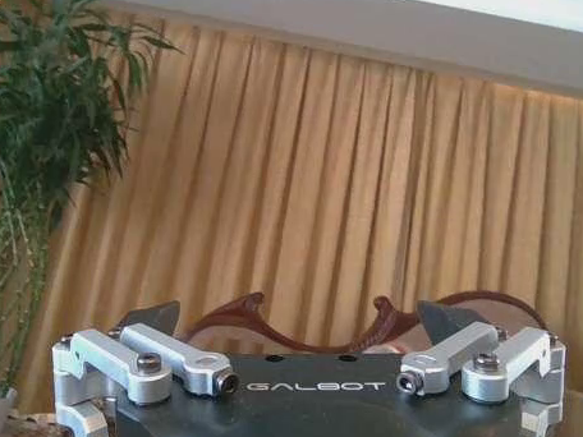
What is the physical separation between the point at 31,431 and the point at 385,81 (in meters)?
2.692

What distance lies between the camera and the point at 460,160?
2982 millimetres

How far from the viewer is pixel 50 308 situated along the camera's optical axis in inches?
101.89

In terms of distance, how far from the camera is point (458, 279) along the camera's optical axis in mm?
2881

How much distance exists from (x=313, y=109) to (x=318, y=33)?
429mm

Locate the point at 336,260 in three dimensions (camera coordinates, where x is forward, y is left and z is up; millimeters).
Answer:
(2825, -250, -229)

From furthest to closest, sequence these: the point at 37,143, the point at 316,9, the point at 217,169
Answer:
the point at 217,169
the point at 316,9
the point at 37,143

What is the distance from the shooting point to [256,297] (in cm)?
220.5

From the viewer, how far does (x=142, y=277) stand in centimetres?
271.5

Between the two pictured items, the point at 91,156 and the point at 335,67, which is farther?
the point at 335,67

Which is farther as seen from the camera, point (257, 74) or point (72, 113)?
point (257, 74)

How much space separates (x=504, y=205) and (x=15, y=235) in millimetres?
2533

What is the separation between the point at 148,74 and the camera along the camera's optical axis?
2832mm

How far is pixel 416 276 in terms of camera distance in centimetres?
284.9

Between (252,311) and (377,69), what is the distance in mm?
1645

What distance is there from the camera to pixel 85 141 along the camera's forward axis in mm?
2052

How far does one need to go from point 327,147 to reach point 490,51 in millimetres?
977

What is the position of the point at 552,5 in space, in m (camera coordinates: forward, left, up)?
(2.226, -1.165, 0.950)

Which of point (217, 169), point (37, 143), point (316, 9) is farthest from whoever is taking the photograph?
point (217, 169)

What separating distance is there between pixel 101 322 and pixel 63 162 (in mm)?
928

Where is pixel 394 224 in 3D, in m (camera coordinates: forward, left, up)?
(2.813, -0.567, -0.030)

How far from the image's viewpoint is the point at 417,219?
2.891 m

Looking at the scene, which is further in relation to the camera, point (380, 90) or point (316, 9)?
point (380, 90)
